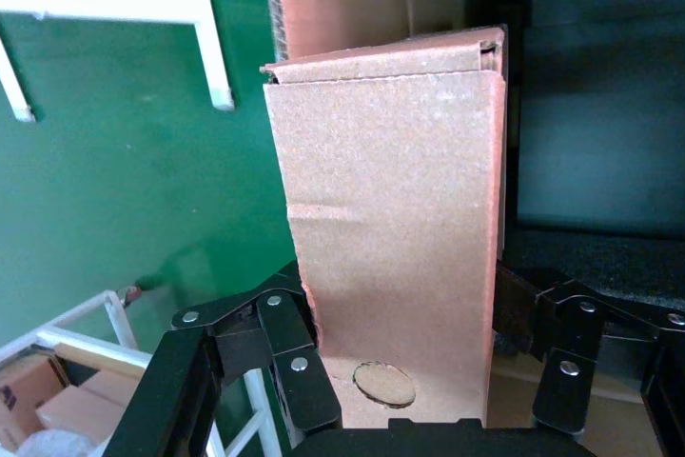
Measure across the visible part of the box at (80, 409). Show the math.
Real span ≈ 10.2 cm
Endpoints: (71, 430), (89, 392)
Span in the image = √((89 - 71)² + (430 - 392)²) = 42 px
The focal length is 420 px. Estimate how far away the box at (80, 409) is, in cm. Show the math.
Distance from the camera = focal length × real span / span in the image = 420 × 10.2 / 42 = 102.0 cm
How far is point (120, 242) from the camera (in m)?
1.511
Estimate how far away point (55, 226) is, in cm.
163.2
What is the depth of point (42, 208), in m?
1.611
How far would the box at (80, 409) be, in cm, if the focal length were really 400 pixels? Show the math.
Distance from the camera = focal length × real span / span in the image = 400 × 10.2 / 42 = 97.1 cm
